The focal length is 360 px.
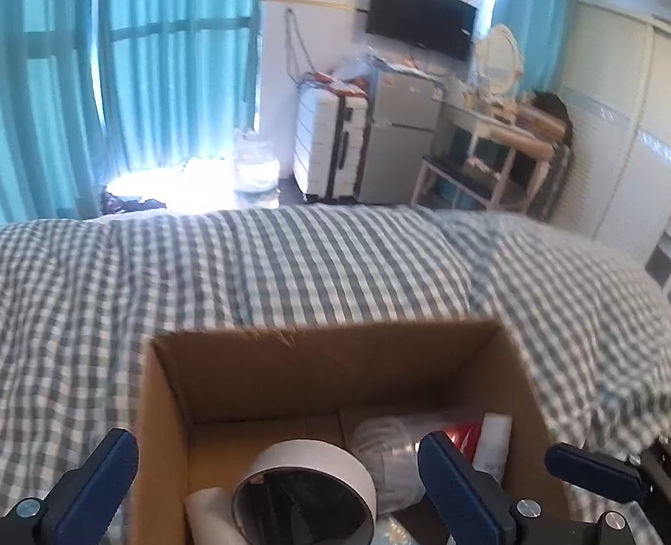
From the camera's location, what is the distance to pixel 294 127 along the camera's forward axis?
2060mm

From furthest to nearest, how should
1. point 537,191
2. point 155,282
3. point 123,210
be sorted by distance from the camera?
1. point 537,191
2. point 123,210
3. point 155,282

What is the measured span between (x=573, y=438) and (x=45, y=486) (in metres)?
0.427

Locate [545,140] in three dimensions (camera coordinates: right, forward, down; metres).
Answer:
(1.449, 2.020, -0.945)

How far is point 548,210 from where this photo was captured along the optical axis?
2409 millimetres

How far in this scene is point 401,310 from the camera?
348 mm

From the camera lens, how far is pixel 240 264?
0.360 m

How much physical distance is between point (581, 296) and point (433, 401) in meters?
0.235

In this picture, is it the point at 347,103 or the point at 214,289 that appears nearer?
the point at 214,289

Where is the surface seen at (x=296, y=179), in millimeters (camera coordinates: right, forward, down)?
(-219, 2102, -563)

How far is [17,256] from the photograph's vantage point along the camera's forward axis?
0.312 meters

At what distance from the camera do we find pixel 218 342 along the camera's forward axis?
0.569 ft

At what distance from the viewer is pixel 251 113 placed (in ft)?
6.509

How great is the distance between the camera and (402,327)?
202 mm

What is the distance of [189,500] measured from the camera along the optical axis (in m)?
0.168

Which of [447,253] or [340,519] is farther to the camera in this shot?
[447,253]

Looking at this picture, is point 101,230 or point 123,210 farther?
point 123,210

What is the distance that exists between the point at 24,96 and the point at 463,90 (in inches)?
87.06

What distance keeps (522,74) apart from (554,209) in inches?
41.08

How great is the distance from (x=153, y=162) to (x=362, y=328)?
222.7 cm

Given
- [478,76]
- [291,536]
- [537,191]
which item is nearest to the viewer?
[291,536]

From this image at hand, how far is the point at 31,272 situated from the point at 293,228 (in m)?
0.318

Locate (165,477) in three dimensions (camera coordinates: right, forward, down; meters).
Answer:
(-0.084, 0.143, 0.102)
